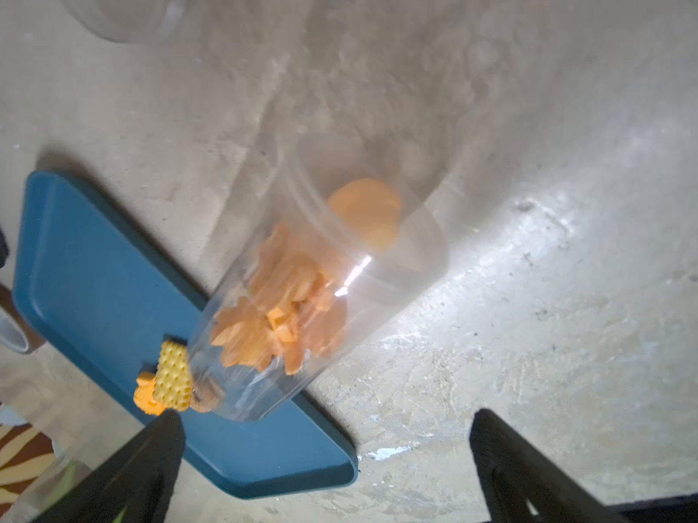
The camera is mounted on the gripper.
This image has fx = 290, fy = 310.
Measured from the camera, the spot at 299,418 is 23 centimetres away.
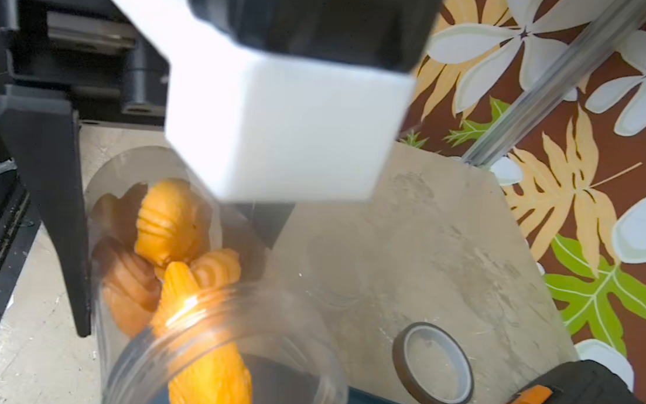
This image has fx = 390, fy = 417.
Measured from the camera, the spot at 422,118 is 81 centimetres away.
